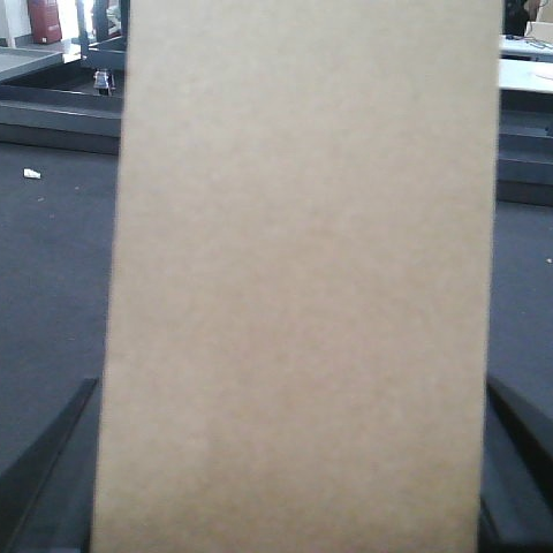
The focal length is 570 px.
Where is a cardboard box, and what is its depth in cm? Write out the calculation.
Position in the image: (301, 265)
Endpoints: (113, 267), (488, 286)
Size in the image = sqrt((488 - 113)^2 + (286 - 267)^2) = 375 px
Real size ≈ 5.6 cm
Depth = focal length * real size / size in the image = 570 * 5.6 / 375 = 8.5 cm
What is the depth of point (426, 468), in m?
0.08
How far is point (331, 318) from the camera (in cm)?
8.4
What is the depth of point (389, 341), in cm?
8.4
